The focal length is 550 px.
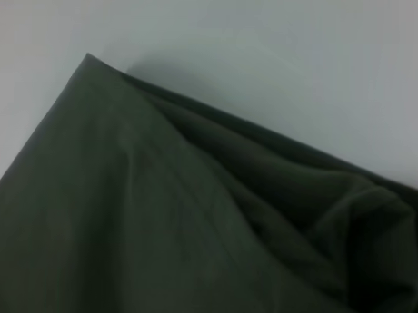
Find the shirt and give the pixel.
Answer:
(171, 255)

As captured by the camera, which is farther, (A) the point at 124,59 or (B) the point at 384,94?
(A) the point at 124,59

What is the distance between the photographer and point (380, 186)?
253 millimetres

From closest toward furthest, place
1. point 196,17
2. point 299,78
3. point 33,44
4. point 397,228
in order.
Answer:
point 397,228
point 299,78
point 196,17
point 33,44

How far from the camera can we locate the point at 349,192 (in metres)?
0.25

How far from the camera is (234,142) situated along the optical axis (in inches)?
11.52

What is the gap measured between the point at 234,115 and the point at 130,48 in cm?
10.6

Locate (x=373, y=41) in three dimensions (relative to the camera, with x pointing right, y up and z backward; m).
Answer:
(0.083, 0.058, -0.281)

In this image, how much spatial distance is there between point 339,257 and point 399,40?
11.1cm

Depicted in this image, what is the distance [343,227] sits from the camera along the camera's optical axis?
0.813 ft

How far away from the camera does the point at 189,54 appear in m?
0.34

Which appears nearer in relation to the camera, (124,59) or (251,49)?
(251,49)

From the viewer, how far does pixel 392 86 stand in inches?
10.56

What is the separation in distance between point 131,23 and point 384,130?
7.74 inches

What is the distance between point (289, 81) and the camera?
0.30 meters

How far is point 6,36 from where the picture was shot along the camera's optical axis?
1.502 ft

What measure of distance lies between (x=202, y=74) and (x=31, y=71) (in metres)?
0.16

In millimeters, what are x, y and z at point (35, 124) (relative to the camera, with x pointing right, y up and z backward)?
(-127, 23, -400)
